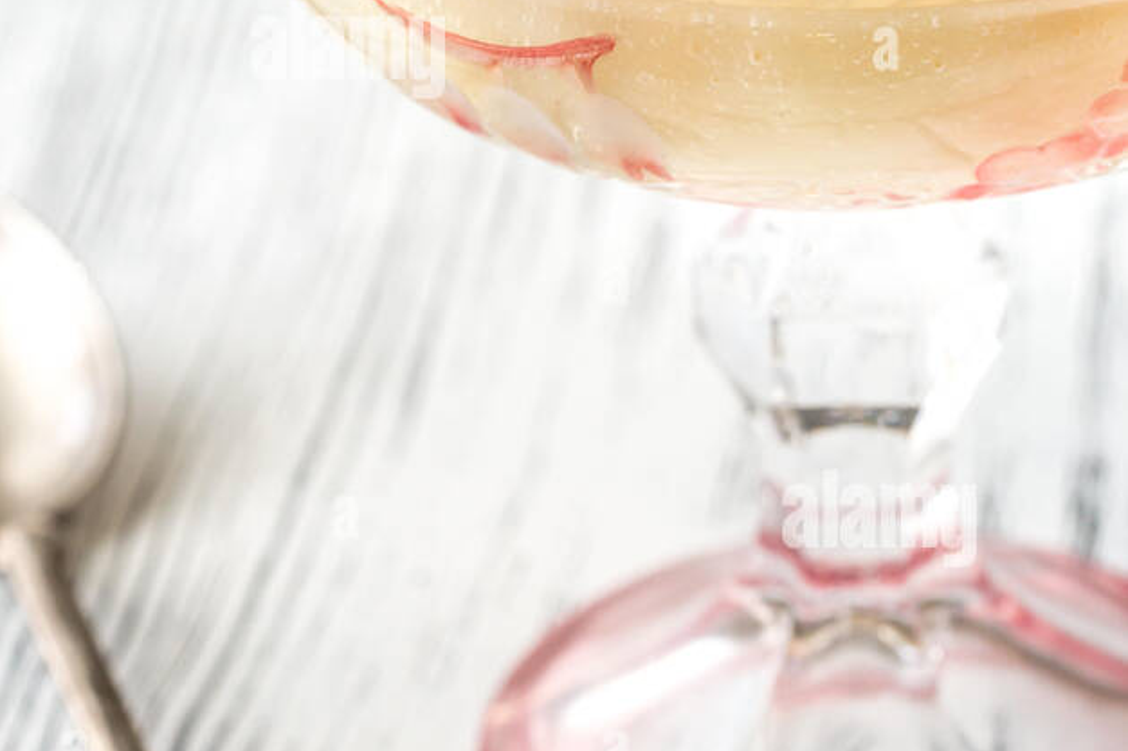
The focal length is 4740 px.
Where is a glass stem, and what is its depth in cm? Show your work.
Location: (856, 386)
Edges: (840, 217), (876, 591)
Size in pixels = √((876 - 840)² + (591 - 217)²) = 376 px
Real size ≈ 3.7 cm
Depth = focal length × real size / size in pixels = 4740 × 3.7 / 376 = 46.6 cm
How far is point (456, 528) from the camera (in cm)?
49.4
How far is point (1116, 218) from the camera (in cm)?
52.8
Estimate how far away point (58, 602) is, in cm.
47.9
